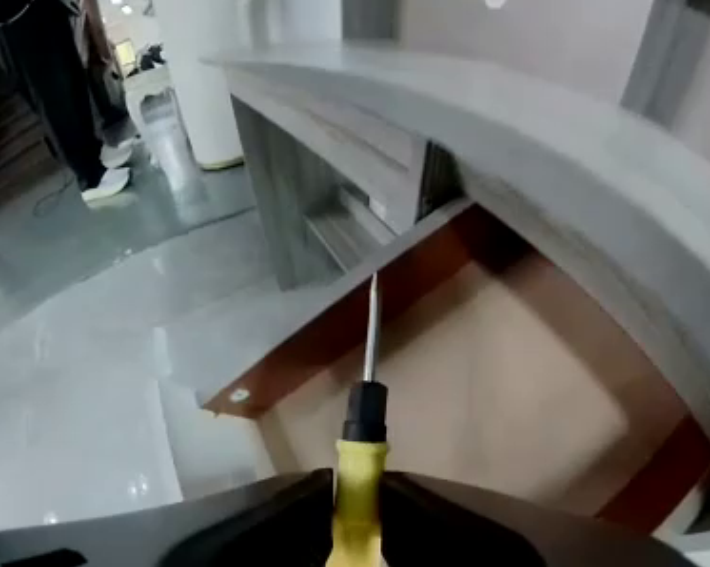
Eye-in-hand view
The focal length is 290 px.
Prompt: How far back from the lens is pixel 219,242?
Options: 70 inches | 33 inches | 15 inches
Response: 33 inches

Prompt: I need to know: is pixel 545,345 over 3 inches from the camera?
Options: No | Yes
Response: Yes

Prompt: How far is pixel 313,261 from pixel 438,225?
Options: 19 inches | 34 inches
Response: 34 inches

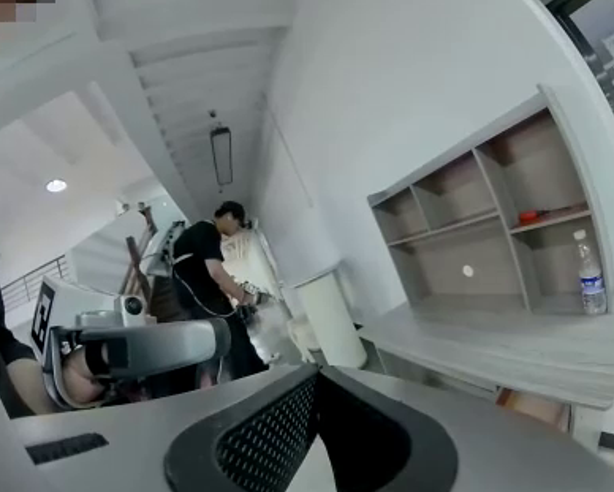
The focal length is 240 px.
Prompt: How far back from the lens is pixel 114,264?
Options: 17 inches | 66 inches | 33 inches | 131 inches
Response: 131 inches

Prompt: I need to know: is pixel 416,182 over 80 inches from the camera?
Options: Yes | No
Response: No

Prompt: How far is pixel 222,160 from pixel 197,119?
Options: 41 inches | 9 inches | 19 inches
Response: 19 inches

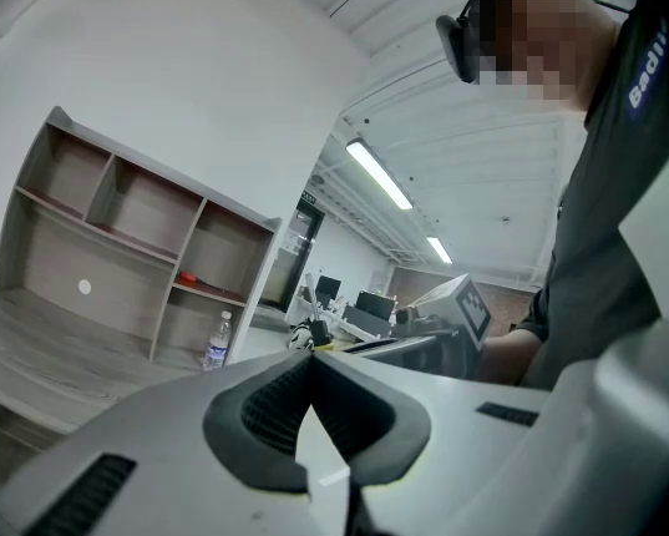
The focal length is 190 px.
Prompt: How far back from the lens is pixel 374,208?
Options: 137 inches | 260 inches | 72 inches | 493 inches
Response: 137 inches

Prompt: I need to know: is pixel 429,273 over 500 inches from the camera?
Options: No | Yes
Response: No

Prompt: How far is pixel 434,283 from pixel 297,237?
Options: 227 inches | 339 inches | 506 inches | 152 inches
Response: 152 inches

